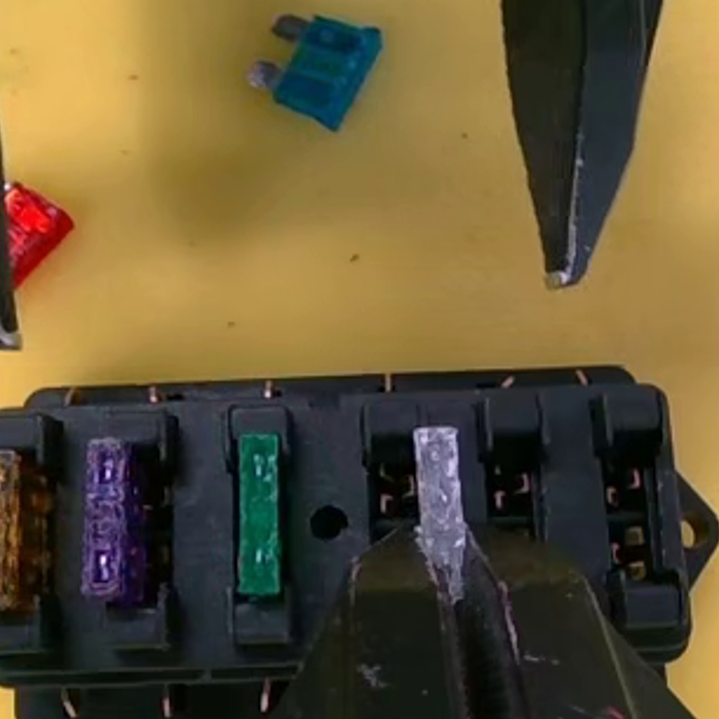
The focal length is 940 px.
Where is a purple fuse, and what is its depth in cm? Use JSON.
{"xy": [113, 574], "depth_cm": 10.8}
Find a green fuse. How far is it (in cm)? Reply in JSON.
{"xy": [259, 562], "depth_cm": 11.1}
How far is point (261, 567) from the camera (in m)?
0.11
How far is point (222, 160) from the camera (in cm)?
15.9
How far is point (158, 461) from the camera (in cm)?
11.7
